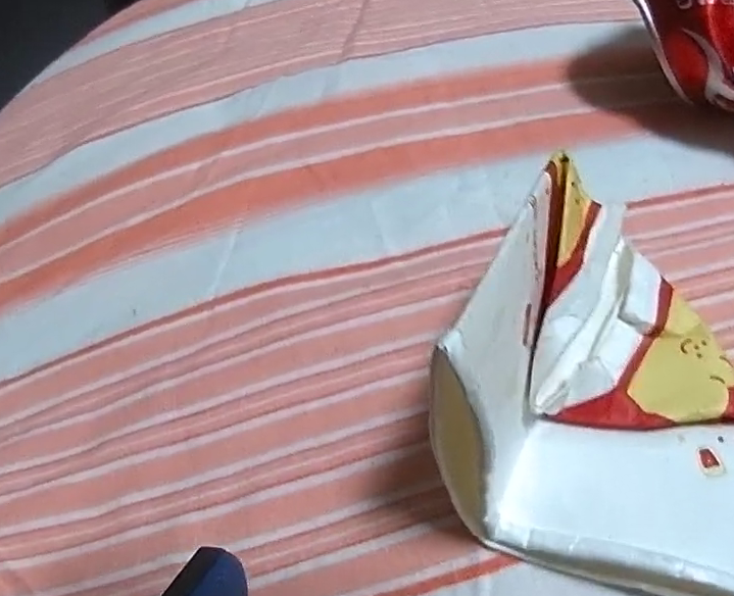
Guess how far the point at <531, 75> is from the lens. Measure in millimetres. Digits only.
206

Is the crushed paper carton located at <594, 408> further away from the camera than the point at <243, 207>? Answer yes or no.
No.

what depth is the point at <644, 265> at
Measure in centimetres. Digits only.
13.4

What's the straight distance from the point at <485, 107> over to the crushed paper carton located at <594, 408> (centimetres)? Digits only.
11.6

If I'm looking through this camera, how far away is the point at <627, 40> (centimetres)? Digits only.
21.9

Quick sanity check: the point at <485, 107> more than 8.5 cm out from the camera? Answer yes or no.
Yes.

